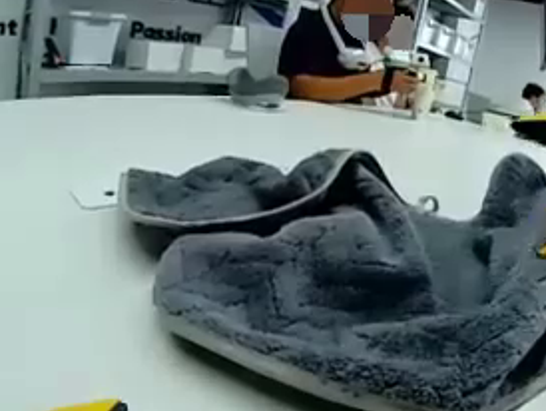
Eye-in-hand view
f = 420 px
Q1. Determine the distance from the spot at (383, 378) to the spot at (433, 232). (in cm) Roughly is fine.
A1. 24 centimetres.

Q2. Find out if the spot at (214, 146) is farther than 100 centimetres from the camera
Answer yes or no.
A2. No.

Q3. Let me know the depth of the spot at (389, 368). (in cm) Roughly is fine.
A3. 15 centimetres.

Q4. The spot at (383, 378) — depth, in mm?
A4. 151 millimetres.

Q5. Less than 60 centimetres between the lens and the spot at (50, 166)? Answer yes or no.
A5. Yes.

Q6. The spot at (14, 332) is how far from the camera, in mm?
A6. 177 millimetres.

